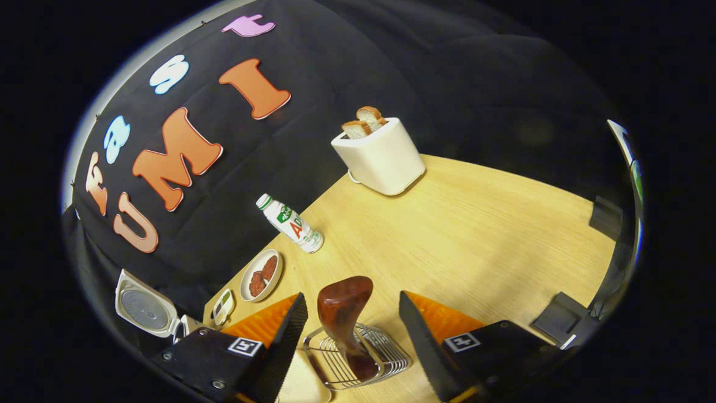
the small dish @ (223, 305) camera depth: 18.6 inches
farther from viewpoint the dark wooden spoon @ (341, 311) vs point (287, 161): point (287, 161)
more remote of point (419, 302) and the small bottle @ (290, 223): the small bottle @ (290, 223)
